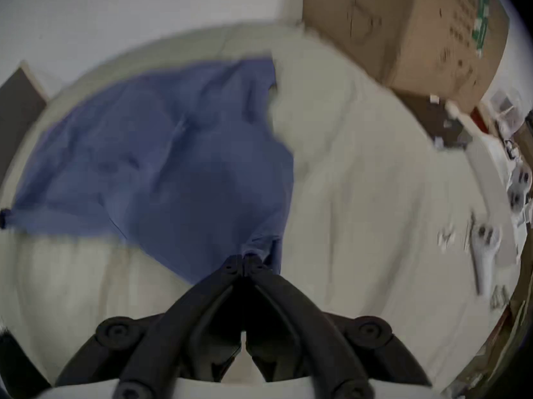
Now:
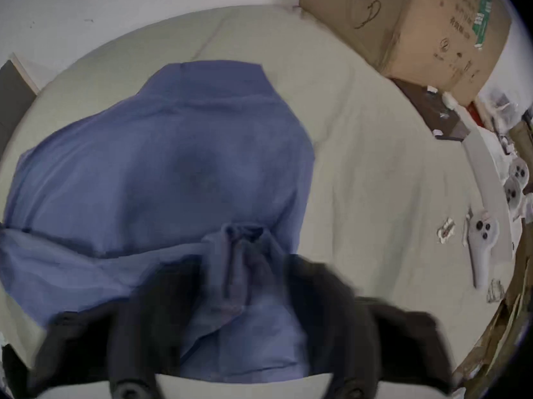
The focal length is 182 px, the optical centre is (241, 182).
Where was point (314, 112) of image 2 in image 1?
[315, 125]
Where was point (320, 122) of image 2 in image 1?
[320, 135]
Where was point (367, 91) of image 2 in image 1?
[368, 103]
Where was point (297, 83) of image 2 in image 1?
[299, 99]
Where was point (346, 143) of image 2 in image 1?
[344, 155]
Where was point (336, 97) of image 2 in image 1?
[336, 110]
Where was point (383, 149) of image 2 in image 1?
[381, 159]
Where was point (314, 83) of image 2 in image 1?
[315, 98]
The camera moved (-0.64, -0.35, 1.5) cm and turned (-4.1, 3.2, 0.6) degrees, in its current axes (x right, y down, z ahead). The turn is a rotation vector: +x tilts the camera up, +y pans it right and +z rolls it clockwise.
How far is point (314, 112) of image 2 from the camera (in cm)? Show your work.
In image 1: (315, 125)
Lens distortion: too large to triangulate
Depth by eye ≈ 19.1 cm
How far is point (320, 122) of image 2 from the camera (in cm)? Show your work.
In image 1: (320, 135)
Lens distortion: too large to triangulate
Depth by eye ≈ 18.4 cm
